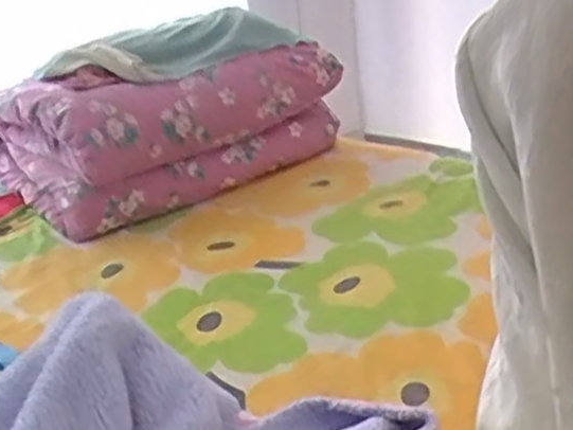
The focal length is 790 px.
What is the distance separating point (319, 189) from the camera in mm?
1598

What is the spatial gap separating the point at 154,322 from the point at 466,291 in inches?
18.33

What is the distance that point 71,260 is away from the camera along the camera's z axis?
54.58 inches

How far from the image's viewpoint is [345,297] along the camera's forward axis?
3.941 ft

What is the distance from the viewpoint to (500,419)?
281mm

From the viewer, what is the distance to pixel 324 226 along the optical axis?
1409 mm

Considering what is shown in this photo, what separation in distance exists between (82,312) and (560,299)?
22.03 inches

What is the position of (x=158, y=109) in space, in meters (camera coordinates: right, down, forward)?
(-0.239, -0.197, 1.492)

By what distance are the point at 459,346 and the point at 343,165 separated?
731 mm

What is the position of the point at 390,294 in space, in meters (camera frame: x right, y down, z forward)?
(0.158, 0.122, 1.202)

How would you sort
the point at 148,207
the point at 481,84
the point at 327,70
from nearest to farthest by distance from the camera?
the point at 481,84 < the point at 148,207 < the point at 327,70

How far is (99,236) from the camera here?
1492 millimetres

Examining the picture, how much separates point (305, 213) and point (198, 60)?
381 mm

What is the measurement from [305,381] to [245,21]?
933 mm

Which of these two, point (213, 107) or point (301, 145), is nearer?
point (213, 107)

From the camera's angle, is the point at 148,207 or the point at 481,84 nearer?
the point at 481,84

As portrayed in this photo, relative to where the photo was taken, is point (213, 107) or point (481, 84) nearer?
point (481, 84)

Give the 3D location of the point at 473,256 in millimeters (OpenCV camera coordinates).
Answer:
(301, 67, 1260)

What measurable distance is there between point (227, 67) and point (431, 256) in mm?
603

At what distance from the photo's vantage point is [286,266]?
1.317m

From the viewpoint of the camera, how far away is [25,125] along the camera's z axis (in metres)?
1.572

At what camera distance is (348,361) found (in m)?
1.035

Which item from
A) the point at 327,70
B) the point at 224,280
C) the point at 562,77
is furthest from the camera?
the point at 327,70
